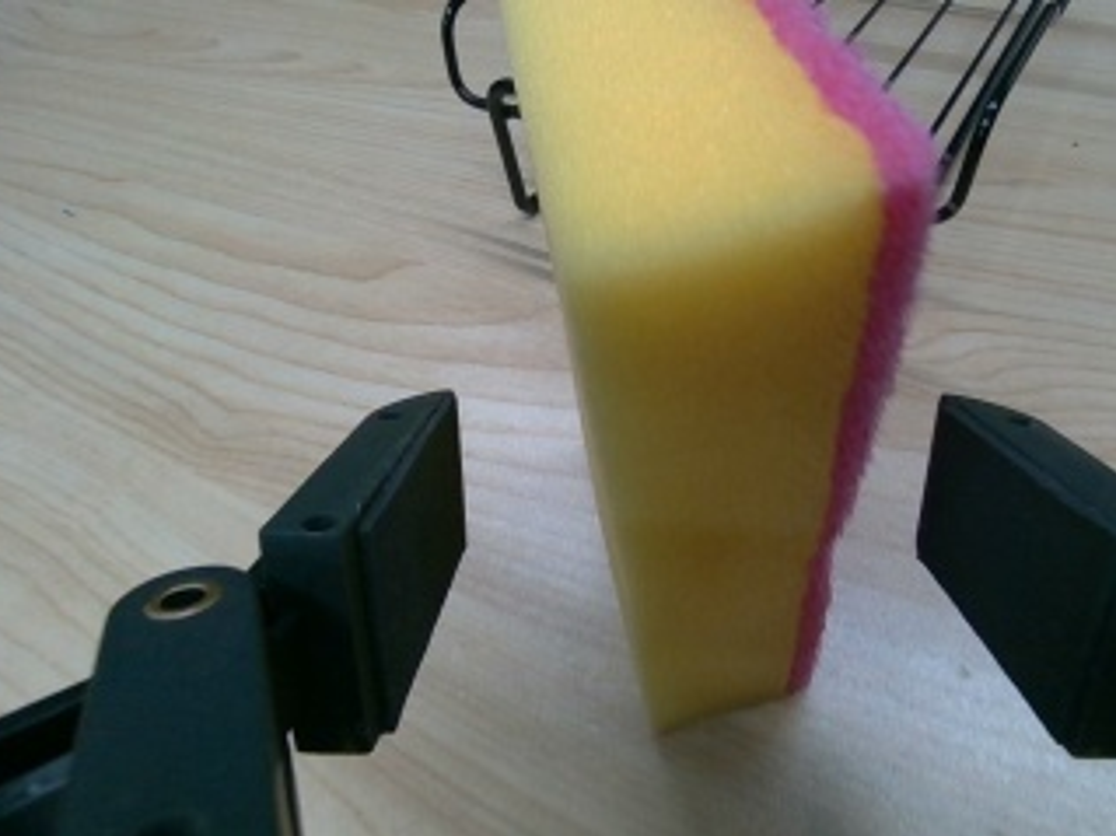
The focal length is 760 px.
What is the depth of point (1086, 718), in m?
0.073
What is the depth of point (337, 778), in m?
0.139
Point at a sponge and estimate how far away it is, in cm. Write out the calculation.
Location: (715, 330)
Edge pixels: (574, 368), (906, 301)
Apparent size = sqrt((906 - 574)^2 + (368 - 301)^2) = 339 px
Actual size ≈ 2.8 cm
Distance = focal length * actual size / apparent size = 760 * 2.8 / 339 = 6.3 cm
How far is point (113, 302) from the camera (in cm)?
23.2
